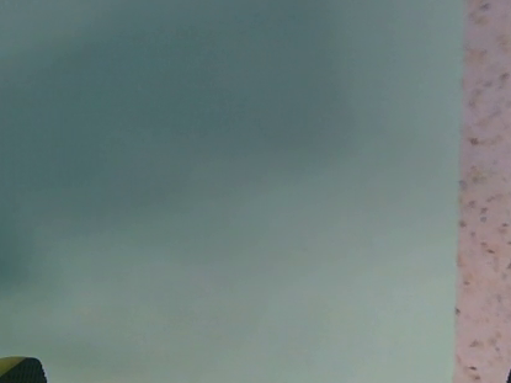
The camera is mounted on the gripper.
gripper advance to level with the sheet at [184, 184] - 4.8 centimetres.
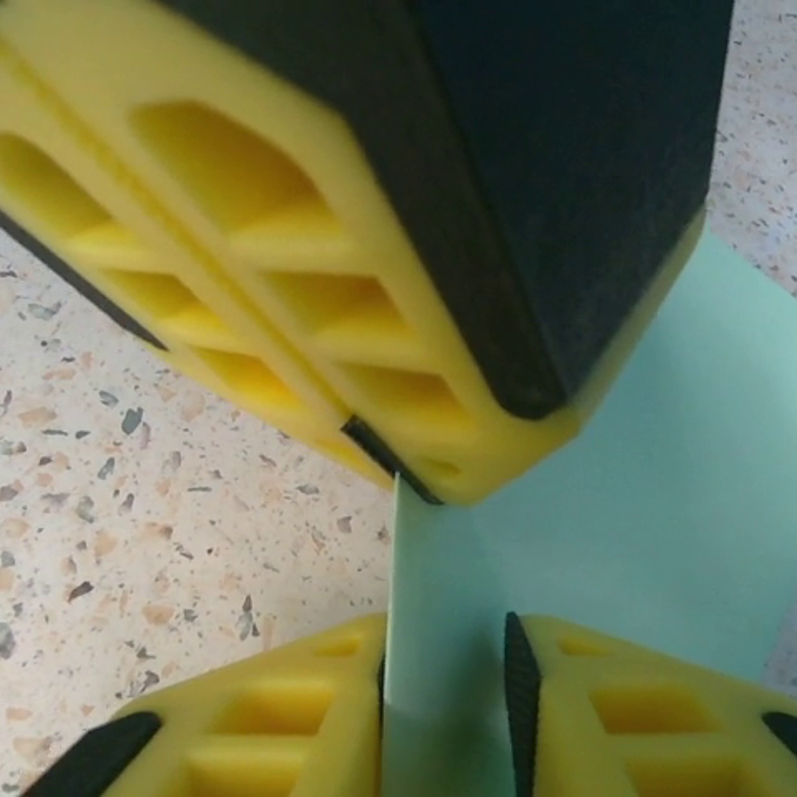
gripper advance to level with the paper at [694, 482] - 4.7 centimetres.
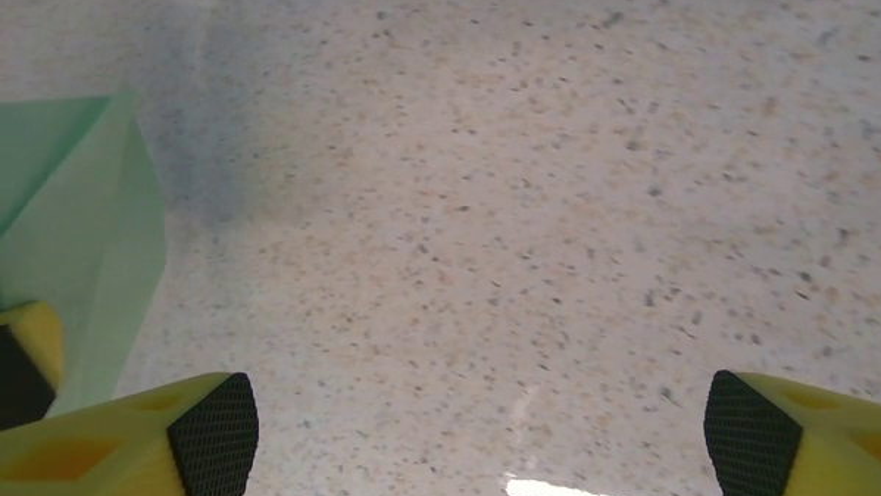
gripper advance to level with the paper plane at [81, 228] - 15.8 centimetres.
